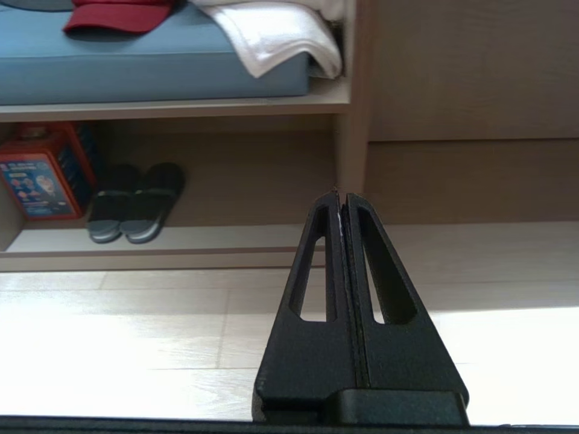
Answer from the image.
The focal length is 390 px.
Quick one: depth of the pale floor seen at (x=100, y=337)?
about 84.7 cm
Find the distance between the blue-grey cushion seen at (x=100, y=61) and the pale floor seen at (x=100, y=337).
about 55.5 cm
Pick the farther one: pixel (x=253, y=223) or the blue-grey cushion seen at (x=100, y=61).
pixel (x=253, y=223)
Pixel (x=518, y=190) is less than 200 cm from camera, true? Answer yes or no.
yes
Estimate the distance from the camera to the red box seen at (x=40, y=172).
about 91.4 cm
